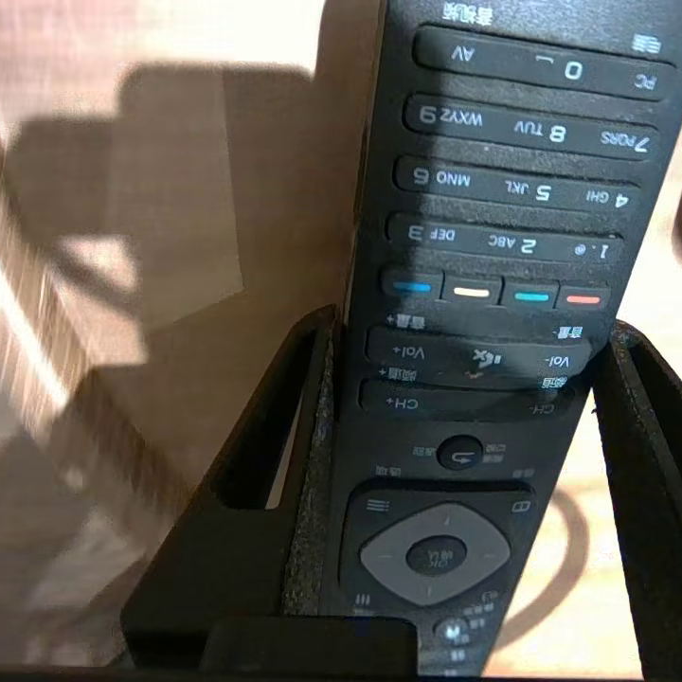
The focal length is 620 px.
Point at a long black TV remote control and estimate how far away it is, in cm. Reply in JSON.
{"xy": [531, 91], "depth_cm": 8.7}
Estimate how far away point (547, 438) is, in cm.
11.3
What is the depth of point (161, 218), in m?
0.15
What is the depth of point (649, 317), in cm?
17.7
